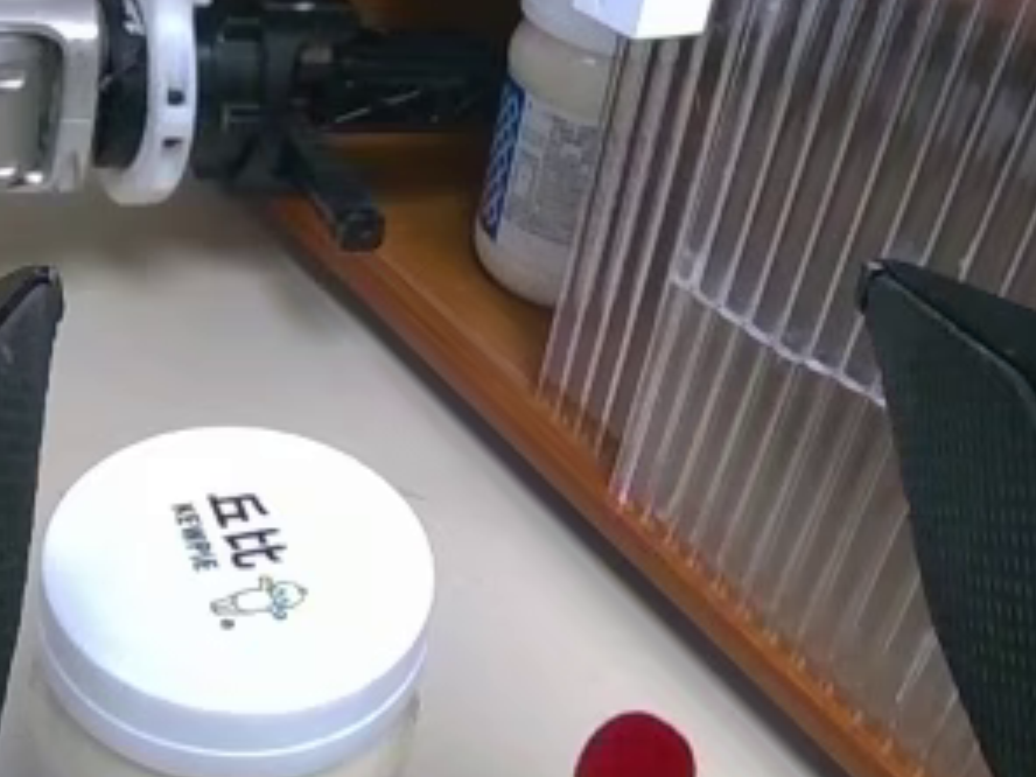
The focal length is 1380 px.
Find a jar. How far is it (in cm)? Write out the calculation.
Pixel: (236, 582)
Edges: (30, 719), (403, 758)
Size in pixels = √((403 - 30)² + (758 - 719)²) = 375 px
True size ≈ 5.0 cm
Distance from the camera = focal length · true size / size in pixels = 1380 · 5.0 / 375 = 18.4 cm
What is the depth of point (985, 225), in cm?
22.4
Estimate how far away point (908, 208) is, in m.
0.235
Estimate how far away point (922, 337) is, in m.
0.100
